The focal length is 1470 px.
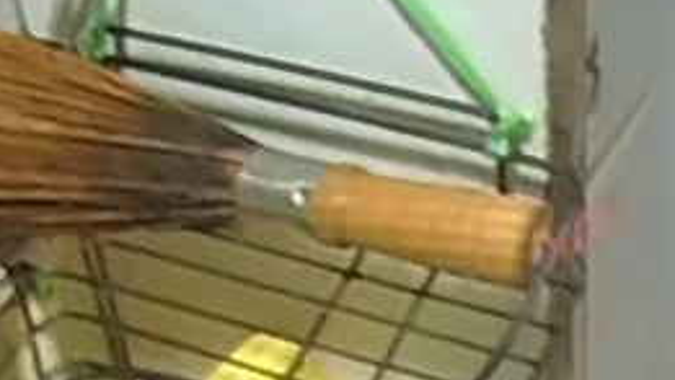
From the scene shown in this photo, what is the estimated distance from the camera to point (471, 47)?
494 millimetres

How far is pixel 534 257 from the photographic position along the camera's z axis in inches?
17.94

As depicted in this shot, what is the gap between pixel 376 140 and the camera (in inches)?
21.44

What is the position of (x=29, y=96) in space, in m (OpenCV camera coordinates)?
(-0.113, -0.034, 0.548)

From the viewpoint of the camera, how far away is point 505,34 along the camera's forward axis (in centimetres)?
48.6

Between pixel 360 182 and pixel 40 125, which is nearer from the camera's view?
pixel 360 182

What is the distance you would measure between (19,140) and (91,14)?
63mm

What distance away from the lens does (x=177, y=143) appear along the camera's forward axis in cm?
51.4

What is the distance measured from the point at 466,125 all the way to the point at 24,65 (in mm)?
169

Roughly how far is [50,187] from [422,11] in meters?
0.15

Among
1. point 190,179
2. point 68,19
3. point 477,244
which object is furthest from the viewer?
point 68,19

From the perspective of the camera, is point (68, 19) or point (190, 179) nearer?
point (190, 179)

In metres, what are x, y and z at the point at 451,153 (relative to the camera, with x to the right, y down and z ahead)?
(0.041, -0.013, 0.527)

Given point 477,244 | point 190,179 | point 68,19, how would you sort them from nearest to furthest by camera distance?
point 477,244, point 190,179, point 68,19

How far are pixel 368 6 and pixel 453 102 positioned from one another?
4.4 cm

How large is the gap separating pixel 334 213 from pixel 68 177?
107 mm

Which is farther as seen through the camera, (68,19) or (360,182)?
(68,19)

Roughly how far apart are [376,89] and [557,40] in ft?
0.25

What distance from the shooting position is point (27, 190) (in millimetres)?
538

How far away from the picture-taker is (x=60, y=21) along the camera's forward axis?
1.911 feet

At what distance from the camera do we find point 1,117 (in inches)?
21.59

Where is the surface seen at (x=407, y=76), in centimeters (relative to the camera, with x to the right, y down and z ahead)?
(2.5, -4.0, 51.8)

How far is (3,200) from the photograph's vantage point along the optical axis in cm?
54.2
